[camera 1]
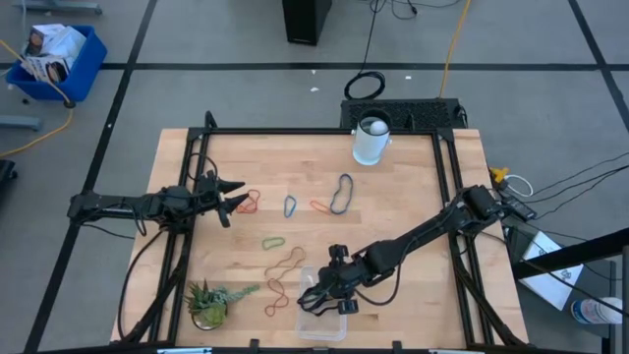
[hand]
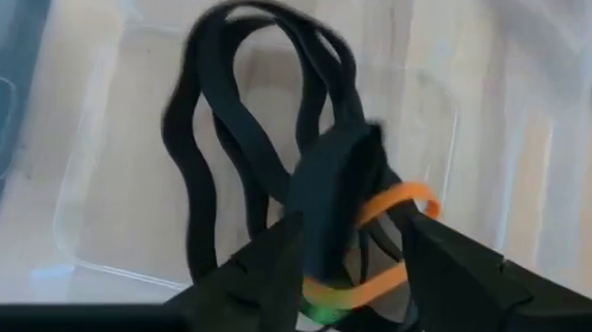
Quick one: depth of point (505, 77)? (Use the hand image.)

Point (505, 77) sits about 167 millimeters away.

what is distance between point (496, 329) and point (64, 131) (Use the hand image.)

Around 196 millimeters.

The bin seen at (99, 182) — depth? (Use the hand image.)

Roughly 183 millimeters from the viewpoint.

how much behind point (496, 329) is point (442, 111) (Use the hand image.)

That's about 108 millimeters.

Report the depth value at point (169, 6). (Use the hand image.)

Roughly 191 millimeters.

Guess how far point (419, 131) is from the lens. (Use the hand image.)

The camera is 169 millimeters from point (419, 131).

